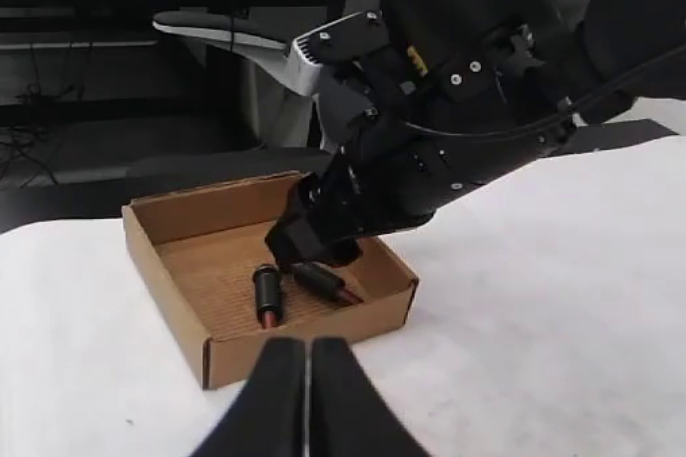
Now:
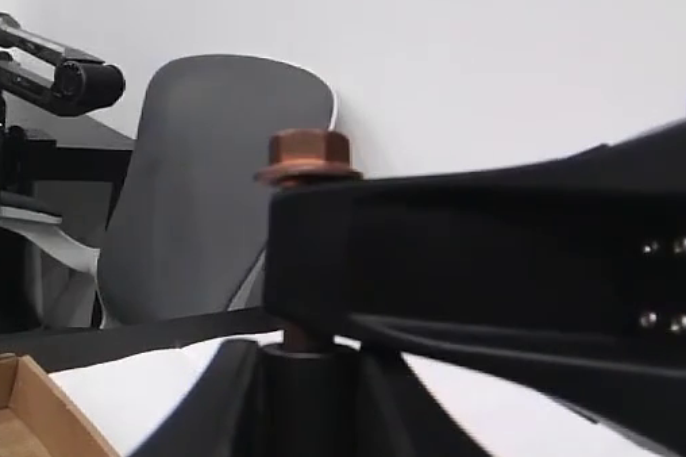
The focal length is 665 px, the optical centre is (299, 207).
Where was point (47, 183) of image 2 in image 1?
[270, 8]
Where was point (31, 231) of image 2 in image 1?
[259, 57]
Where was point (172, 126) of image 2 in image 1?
out of view
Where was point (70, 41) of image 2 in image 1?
out of view
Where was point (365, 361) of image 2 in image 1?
on the gripper
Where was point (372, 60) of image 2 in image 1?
out of view
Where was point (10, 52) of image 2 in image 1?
out of view
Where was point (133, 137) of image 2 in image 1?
out of view
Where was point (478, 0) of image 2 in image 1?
out of view
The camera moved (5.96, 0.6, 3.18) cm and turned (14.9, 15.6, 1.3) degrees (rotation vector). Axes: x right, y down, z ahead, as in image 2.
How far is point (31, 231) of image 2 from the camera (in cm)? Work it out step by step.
Match in image 1: (259, 57)
Lens distortion: small
With the camera's turn undone = (259, 57) rotated by (-14.9, -15.6, -1.3) degrees = (70, 233)
Shift in x = 70 − 31 = 39 px
Pixels from centre = 70 − 299 = -229 px
Depth = (focal length × move right − pixels from centre × move ahead) / shift = (665 × 5.96 − (-229) × 3.18) / 39 = (3963.4 − (-728.22)) / 39 = 4691.62 / 39 = 120.3 cm
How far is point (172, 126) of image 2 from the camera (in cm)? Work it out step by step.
Match in image 1: out of view, so can't triangulate
Depth by eye ≈ 114.7 cm
